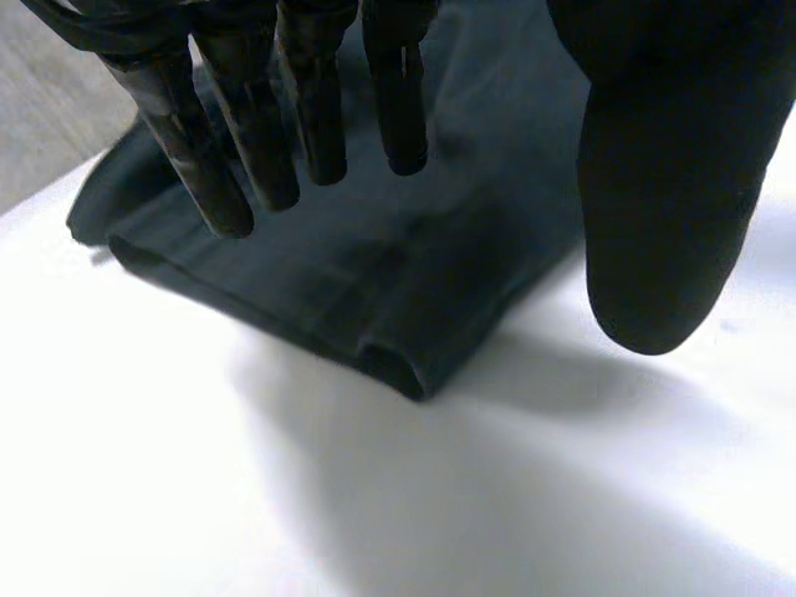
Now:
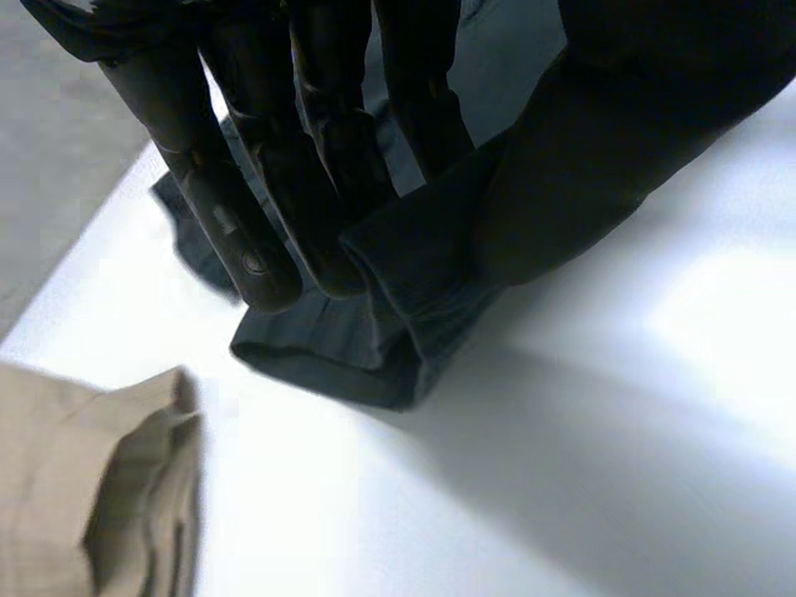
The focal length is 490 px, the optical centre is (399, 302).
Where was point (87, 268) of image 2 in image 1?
out of view
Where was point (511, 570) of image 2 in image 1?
out of view
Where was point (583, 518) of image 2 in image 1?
out of view
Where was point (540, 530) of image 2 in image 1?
out of view
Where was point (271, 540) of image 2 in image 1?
out of view
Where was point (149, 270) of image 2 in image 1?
[30, 279]
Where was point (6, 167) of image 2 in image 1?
out of view
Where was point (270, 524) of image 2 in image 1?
out of view
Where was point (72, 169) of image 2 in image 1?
[4, 150]
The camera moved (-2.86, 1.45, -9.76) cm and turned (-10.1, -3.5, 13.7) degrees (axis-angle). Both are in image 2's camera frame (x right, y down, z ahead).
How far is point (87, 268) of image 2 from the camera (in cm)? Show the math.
Same point in image 1: out of view, so can't triangulate
Estimated depth ~ 65.0 cm
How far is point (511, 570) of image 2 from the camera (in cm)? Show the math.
Same point in image 1: out of view, so can't triangulate
Estimated depth ~ 25.5 cm
